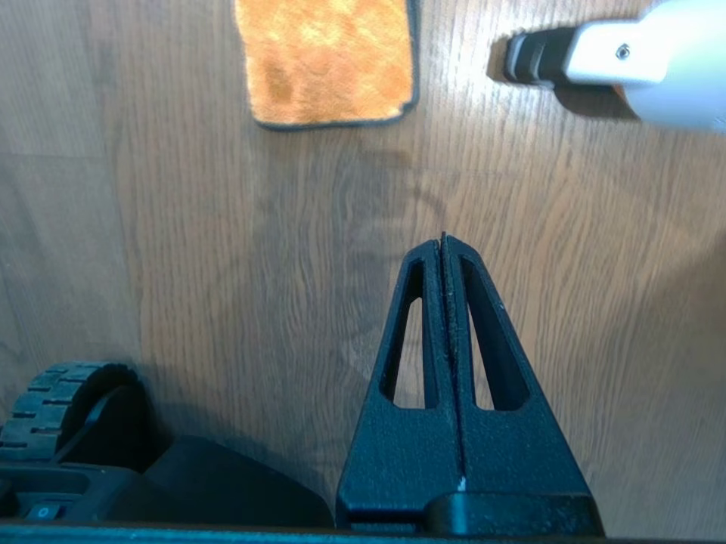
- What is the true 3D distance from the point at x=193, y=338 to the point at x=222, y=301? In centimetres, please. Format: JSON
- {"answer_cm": 5.6}
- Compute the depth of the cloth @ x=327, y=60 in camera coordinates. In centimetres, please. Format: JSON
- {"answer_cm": 39.5}
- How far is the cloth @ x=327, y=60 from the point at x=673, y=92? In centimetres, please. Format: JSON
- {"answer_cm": 25.7}
